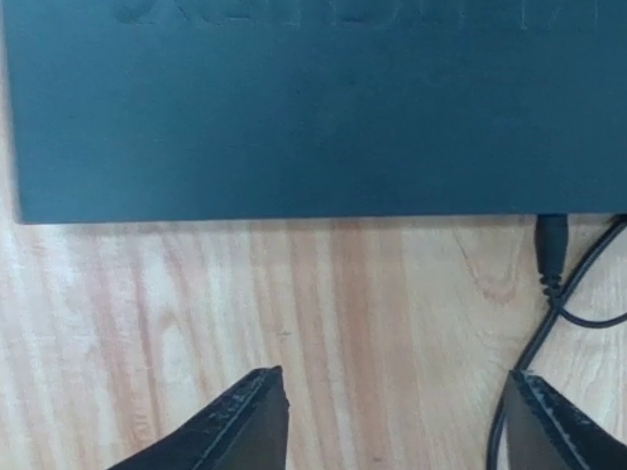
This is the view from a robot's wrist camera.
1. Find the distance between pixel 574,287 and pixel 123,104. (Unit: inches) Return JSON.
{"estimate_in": 5.0}
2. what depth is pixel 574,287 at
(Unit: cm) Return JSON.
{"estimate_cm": 22.3}
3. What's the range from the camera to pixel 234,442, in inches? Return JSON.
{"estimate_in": 4.2}
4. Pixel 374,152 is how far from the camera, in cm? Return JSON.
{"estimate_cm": 19.1}
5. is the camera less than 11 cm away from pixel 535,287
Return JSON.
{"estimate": false}
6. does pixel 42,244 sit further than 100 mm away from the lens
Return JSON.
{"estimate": true}
